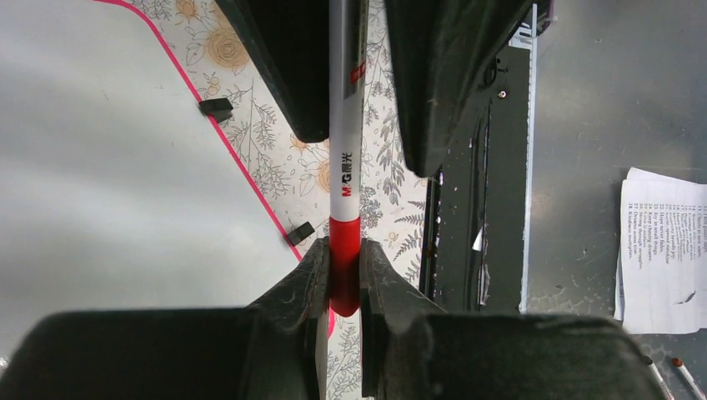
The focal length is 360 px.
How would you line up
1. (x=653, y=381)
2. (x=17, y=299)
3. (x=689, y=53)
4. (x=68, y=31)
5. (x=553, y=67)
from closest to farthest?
(x=653, y=381) < (x=17, y=299) < (x=68, y=31) < (x=553, y=67) < (x=689, y=53)

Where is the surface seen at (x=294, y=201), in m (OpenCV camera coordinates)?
(-0.064, -0.003, 0.378)

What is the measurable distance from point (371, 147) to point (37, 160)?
28.6 centimetres

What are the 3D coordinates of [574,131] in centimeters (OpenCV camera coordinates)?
(29.5, -9.8, 47.8)

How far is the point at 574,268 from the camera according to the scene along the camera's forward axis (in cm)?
46.7

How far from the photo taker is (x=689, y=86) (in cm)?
54.1

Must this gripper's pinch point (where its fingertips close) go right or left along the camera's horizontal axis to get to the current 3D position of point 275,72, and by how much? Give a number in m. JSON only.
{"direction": "left", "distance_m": 0.018}

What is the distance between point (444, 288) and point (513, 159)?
185 millimetres

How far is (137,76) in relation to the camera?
284 millimetres

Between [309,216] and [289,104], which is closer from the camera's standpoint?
[289,104]

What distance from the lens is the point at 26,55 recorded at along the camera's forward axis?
222 millimetres

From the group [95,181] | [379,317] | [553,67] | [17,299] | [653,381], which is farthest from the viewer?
[553,67]

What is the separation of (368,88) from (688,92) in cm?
51.2

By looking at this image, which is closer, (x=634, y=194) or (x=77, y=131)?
(x=77, y=131)

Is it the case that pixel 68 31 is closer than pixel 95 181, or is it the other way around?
pixel 95 181

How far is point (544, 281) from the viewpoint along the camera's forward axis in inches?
17.87

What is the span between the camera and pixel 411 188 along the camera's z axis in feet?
1.36

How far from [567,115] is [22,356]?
0.56 meters

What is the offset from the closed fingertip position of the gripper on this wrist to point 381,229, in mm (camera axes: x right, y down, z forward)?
(32, 10, 253)

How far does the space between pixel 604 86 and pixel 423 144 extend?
21.79 inches

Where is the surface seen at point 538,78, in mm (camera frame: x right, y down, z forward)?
(240, -164, 467)

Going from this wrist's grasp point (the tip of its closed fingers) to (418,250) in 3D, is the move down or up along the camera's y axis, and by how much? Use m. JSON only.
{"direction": "down", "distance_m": 0.035}

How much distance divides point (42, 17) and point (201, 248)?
190mm

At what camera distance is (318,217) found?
0.38 meters

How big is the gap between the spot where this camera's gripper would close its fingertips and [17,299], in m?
0.16

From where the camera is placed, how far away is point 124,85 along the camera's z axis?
0.892 ft

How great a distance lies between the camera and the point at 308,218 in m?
0.38
